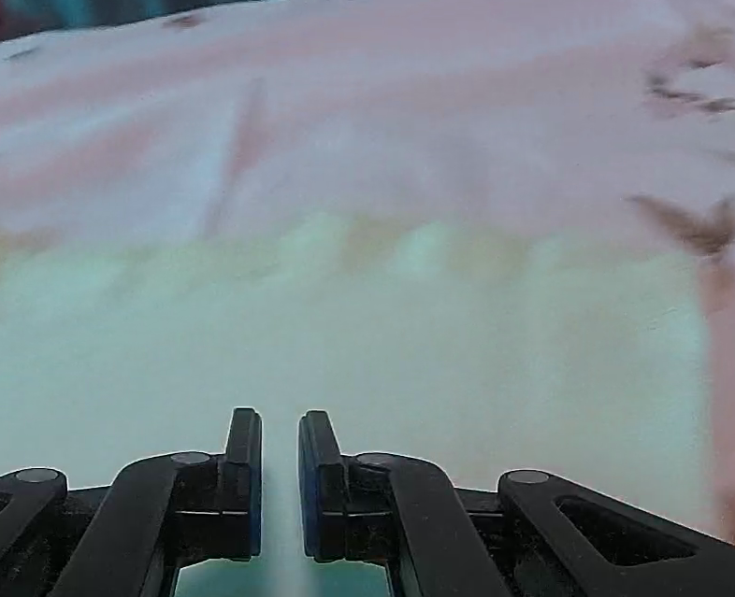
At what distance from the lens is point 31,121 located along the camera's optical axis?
0.333 metres

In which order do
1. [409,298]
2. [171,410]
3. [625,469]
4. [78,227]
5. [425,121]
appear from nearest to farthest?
[625,469] < [171,410] < [409,298] < [78,227] < [425,121]

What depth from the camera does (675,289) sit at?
22.8cm

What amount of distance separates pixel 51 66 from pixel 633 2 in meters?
0.368

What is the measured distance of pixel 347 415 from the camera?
196 mm

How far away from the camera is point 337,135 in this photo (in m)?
0.312

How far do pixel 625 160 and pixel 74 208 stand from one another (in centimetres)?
24.9

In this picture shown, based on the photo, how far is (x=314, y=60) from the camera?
35.5 centimetres

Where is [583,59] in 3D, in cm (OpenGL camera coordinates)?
(12.1, 12.9, -35.5)

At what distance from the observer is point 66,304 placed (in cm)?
23.9

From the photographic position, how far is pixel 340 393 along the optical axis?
0.661 ft

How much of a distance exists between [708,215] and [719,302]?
0.050 m

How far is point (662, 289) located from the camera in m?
0.229

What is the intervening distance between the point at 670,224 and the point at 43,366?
0.809 feet

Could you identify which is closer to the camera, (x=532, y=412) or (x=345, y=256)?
(x=532, y=412)

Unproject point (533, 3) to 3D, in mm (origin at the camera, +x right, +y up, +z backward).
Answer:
(107, 179, -395)

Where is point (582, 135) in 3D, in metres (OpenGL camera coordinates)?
(0.103, 0.075, -0.313)

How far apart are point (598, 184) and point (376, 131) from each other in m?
0.104

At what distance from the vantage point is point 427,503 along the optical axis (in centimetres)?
8.8

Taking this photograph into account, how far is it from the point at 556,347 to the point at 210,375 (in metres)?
0.107

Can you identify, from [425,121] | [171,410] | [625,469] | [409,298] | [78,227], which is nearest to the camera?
[625,469]

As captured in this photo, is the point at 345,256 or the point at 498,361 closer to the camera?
the point at 498,361

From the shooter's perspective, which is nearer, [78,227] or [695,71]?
[78,227]
